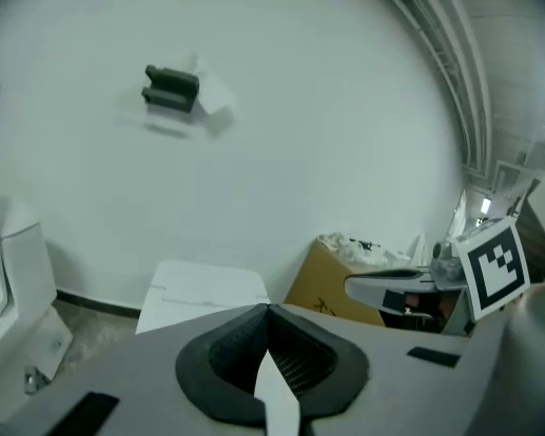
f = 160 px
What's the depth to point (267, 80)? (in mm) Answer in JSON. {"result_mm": 497}
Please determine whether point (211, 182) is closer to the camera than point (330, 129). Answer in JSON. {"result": true}
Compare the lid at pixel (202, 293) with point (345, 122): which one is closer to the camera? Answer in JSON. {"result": "lid at pixel (202, 293)"}
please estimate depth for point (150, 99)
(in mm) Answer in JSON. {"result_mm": 369}
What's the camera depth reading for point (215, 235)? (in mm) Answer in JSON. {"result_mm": 621}
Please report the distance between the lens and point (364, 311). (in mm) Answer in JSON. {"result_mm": 520}
